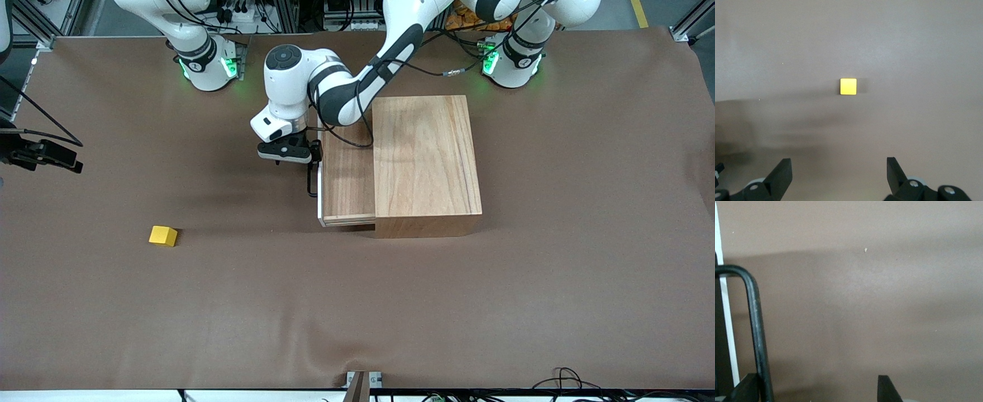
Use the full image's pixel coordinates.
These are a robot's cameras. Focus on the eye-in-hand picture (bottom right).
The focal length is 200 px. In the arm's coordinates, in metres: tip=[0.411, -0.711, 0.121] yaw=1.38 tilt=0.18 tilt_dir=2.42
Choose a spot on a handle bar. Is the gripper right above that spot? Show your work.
Handle bar: pixel (757, 340)
Spot straight below the gripper: (816, 359)
Offset right in the image ≈ -0.043 m
Offset up in the image ≈ 0.040 m
Image right, in the arm's axes = (cos(yaw), sin(yaw)) = (cos(1.38), sin(1.38)) = (0.190, 0.982)
Image up, in the arm's axes = (-sin(yaw), cos(yaw)) = (-0.982, 0.190)
Move = offset right × image right + offset up × image up = -0.043 × (0.190, 0.982) + 0.040 × (-0.982, 0.190) = (-0.047, -0.035) m
Target = tip + move = (0.411, -0.711) + (-0.047, -0.035) = (0.364, -0.746) m
Length of the move = √((-0.047)² + (-0.035)²) = 0.059 m
Lined up (within 0.02 m)? 0.059 ≥ 0.02, so no
